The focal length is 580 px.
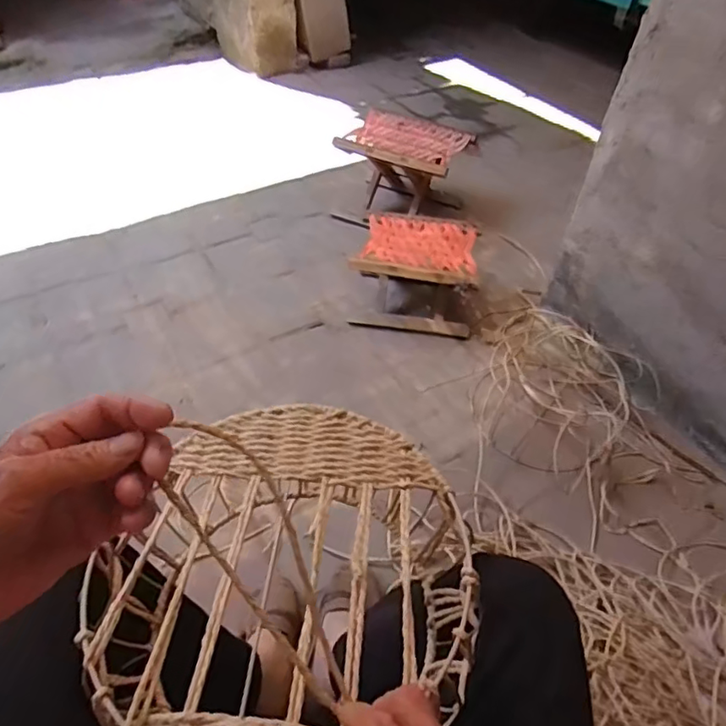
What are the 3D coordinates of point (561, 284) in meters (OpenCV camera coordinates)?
(0.460, -0.182, 1.335)

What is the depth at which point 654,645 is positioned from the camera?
2.877 feet

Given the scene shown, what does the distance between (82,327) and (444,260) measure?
0.838m

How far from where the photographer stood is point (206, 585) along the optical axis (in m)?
0.878

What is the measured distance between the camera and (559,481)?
1.086m

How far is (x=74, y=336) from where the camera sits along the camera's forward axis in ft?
4.245

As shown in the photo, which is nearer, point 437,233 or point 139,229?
point 437,233

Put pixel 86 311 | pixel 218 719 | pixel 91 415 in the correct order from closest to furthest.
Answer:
pixel 91 415, pixel 218 719, pixel 86 311

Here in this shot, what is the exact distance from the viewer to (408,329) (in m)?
1.369

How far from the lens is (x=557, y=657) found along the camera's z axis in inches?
17.14

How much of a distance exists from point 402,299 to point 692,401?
0.679 m

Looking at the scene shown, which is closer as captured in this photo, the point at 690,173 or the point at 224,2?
the point at 690,173

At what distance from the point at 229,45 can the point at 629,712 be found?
269.4cm

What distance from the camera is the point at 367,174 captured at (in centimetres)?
179.1

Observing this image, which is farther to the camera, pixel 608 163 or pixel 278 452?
pixel 608 163

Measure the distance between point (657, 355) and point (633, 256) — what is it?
213 millimetres

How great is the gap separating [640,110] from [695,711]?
0.962 metres

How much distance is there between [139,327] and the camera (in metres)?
1.333

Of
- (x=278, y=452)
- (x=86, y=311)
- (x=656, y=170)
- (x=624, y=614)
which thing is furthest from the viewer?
(x=86, y=311)

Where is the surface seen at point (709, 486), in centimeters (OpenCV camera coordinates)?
(67.4, 23.9, 111.9)

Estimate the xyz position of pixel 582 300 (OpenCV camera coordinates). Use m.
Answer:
(0.495, -0.140, 1.298)

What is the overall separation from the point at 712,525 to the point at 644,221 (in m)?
0.590

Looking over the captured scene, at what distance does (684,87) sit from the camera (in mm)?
943
